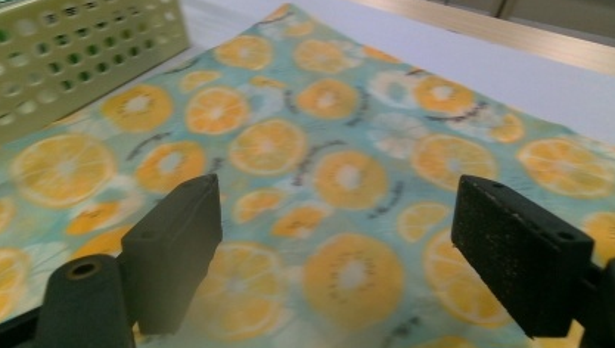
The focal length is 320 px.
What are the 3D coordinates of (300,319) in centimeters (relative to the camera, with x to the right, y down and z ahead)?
(-0.4, 6.8, 15.0)

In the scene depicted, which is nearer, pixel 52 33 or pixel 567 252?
pixel 567 252

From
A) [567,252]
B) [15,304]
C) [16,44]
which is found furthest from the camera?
[16,44]

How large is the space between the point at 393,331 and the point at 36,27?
28.5 centimetres

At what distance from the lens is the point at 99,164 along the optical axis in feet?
0.707

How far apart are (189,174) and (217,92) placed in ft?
0.274

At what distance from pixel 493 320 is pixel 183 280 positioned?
139mm

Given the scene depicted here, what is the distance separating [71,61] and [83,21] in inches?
1.22

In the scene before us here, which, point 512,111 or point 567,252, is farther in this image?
point 512,111

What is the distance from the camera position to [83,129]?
0.222m

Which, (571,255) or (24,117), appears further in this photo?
(24,117)

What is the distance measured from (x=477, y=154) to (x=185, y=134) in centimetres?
20.5

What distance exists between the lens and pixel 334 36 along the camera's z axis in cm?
31.0

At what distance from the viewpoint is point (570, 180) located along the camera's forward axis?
19.6 centimetres

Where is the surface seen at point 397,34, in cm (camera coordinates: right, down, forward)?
(9.2, -14.3, 32.6)

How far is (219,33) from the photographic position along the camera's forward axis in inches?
13.37

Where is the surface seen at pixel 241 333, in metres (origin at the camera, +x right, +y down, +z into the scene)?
(-0.030, 0.073, 0.146)

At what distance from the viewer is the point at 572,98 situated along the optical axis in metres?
0.254

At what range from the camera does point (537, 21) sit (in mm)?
1208

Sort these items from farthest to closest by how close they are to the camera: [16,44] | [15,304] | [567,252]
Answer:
[16,44], [15,304], [567,252]

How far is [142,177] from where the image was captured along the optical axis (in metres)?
0.211

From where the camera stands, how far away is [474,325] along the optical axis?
144 mm

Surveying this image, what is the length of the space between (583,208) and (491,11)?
4.593 ft
